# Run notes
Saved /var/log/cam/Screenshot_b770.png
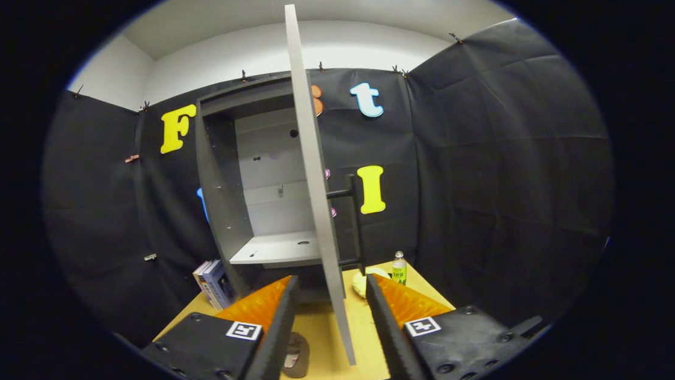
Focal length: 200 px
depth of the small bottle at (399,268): 0.672 m
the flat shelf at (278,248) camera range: 0.623 m
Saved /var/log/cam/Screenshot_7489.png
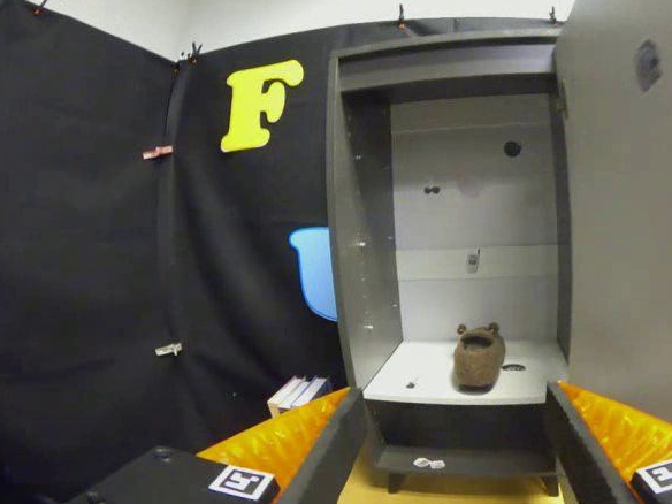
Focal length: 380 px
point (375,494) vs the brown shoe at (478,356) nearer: the brown shoe at (478,356)
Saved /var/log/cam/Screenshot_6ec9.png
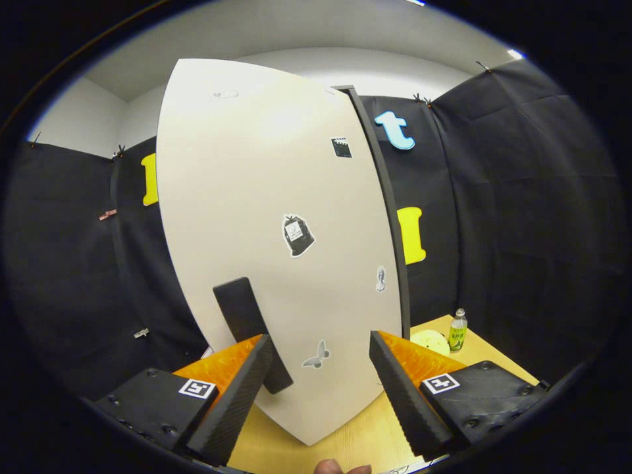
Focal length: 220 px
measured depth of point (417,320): 0.931 m
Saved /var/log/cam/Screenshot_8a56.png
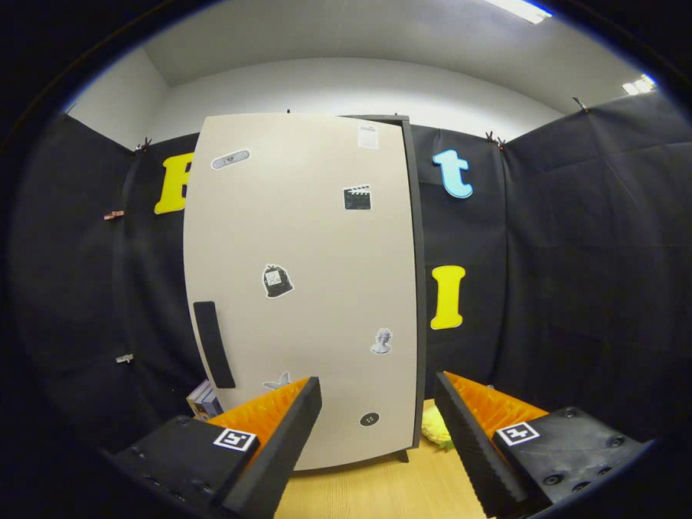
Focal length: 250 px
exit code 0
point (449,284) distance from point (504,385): 0.652 m
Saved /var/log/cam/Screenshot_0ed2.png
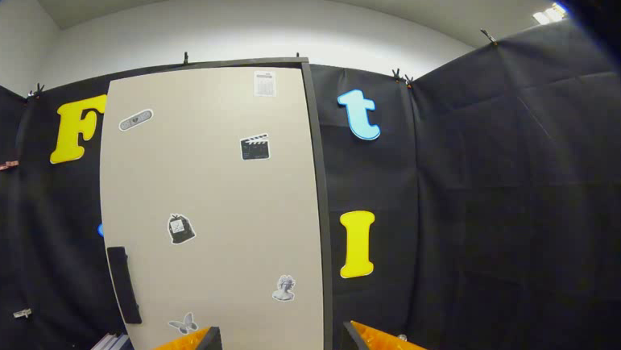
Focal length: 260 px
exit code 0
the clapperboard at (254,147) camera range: 0.426 m
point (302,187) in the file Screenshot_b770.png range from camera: 0.803 m
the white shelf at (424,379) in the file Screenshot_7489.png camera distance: 0.599 m
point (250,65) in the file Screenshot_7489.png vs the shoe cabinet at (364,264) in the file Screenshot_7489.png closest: the shoe cabinet at (364,264) in the file Screenshot_7489.png
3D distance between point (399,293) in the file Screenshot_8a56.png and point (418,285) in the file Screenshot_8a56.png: 0.034 m
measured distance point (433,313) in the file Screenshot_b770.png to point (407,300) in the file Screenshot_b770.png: 0.021 m
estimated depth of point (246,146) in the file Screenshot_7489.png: 1.057 m
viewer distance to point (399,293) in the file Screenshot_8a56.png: 0.344 m
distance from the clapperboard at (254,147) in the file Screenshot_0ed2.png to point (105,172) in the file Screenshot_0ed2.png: 0.257 m
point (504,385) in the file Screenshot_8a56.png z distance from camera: 0.854 m
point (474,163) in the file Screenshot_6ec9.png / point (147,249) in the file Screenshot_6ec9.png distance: 1.563 m
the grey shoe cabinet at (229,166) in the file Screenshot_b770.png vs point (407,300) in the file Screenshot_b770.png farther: the grey shoe cabinet at (229,166) in the file Screenshot_b770.png
